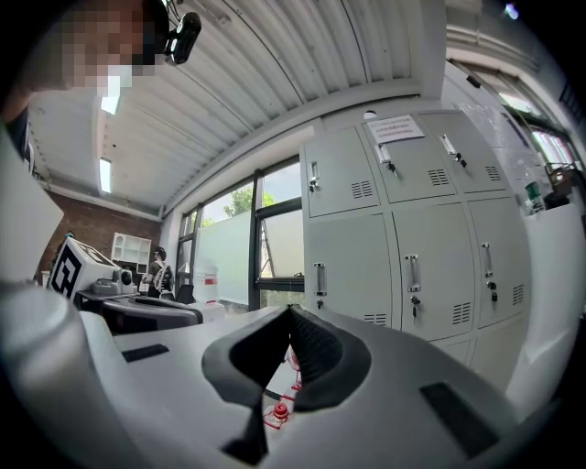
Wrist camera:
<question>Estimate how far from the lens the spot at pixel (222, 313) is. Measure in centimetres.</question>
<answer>Estimated at 119.0 cm.</answer>
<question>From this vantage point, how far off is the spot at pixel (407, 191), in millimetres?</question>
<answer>It's 372 mm away.</answer>
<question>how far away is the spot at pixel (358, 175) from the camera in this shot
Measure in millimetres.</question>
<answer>It's 468 mm away.</answer>
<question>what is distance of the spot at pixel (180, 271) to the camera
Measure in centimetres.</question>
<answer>Around 258.8 cm.</answer>
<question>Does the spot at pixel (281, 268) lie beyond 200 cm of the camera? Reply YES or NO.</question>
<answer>NO</answer>
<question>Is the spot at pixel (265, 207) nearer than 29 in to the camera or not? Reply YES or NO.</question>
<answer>NO</answer>
